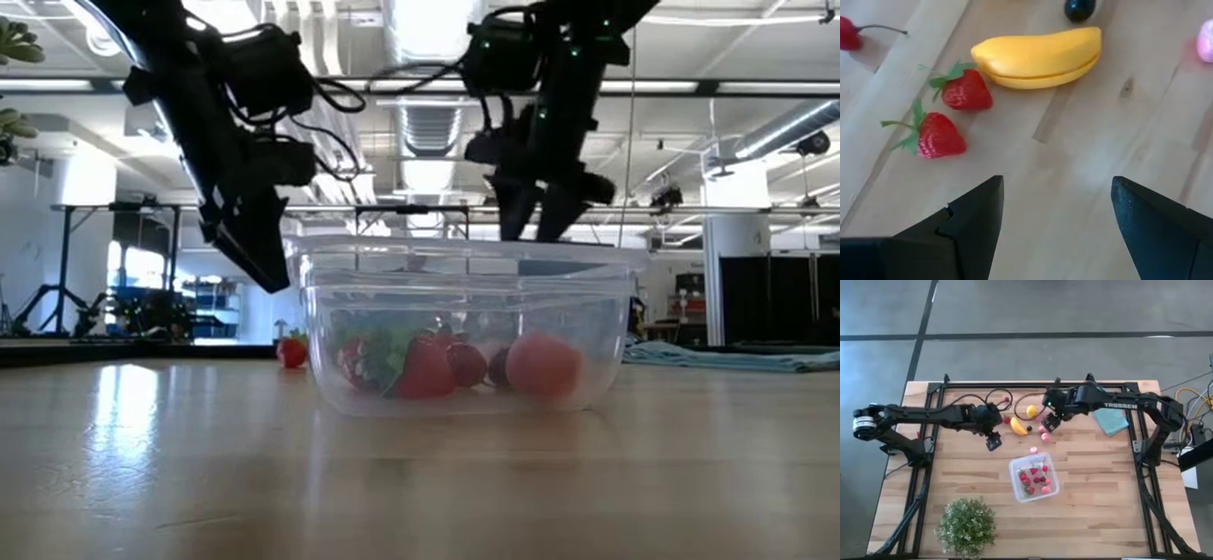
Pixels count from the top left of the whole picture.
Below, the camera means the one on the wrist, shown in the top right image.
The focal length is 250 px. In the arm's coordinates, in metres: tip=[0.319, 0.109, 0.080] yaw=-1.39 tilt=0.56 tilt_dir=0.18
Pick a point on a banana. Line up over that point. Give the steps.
Banana: at (1037, 57)
Going straight down, the gripper lands at: (1049, 190)
Error right in the image ≈ -0.008 m
Error up in the image ≈ 0.084 m
Image right, in the arm's axes = (cos(yaw), sin(yaw)) = (cos(-1.39), sin(-1.39)) = (0.180, -0.984)
Image up, in the arm's axes = (-sin(yaw), cos(yaw)) = (0.984, 0.180)
Move = error right × image right + error up × image up = -0.008 × (0.180, -0.984) + 0.084 × (0.984, 0.180) = (0.081, 0.023) m
Goal = tip + move = (0.319, 0.109) + (0.081, 0.023) = (0.400, 0.132) m
Length of the move = √(0.081² + 0.023²) = 0.084 m
Lined up before moving (within 0.02 m)? 0.084 ≥ 0.02, so no
